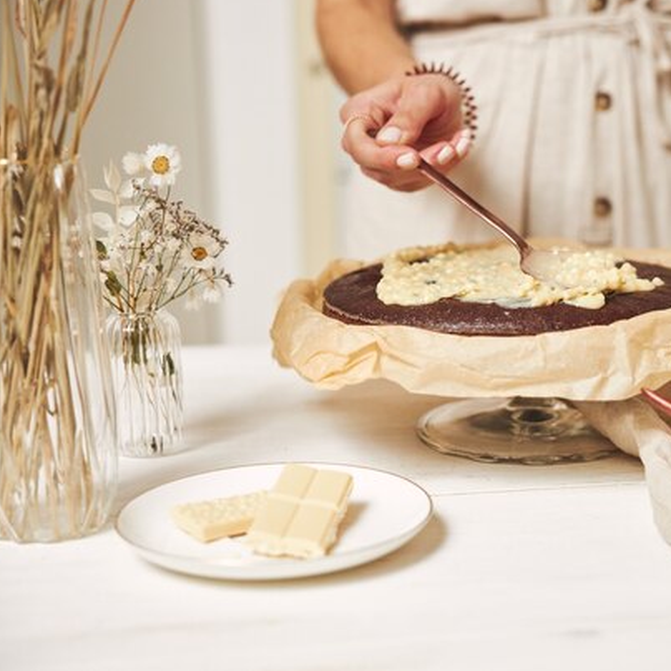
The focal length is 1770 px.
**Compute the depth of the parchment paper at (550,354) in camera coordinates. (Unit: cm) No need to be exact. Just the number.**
107

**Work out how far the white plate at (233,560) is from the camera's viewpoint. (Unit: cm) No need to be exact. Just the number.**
96

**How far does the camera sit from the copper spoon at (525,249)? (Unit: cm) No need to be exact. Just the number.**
122

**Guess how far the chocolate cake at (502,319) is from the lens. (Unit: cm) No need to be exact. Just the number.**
109

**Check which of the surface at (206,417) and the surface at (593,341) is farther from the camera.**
surface at (206,417)

